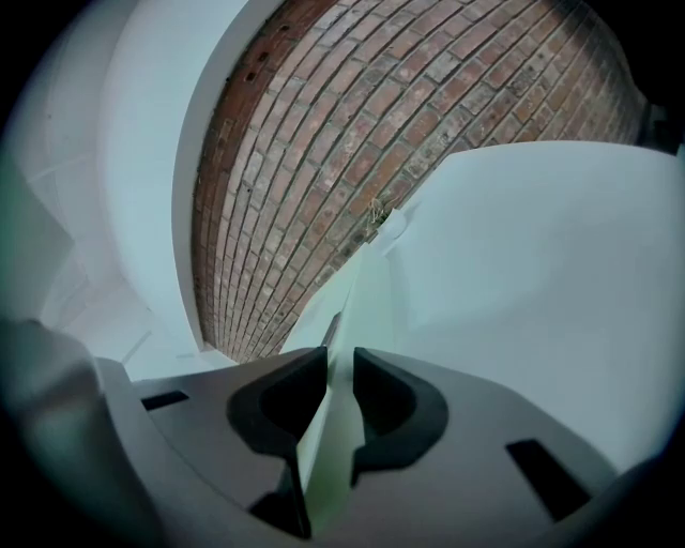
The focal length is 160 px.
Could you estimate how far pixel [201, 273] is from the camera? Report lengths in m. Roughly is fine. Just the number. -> 0.78
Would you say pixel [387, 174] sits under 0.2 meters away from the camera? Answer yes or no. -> no
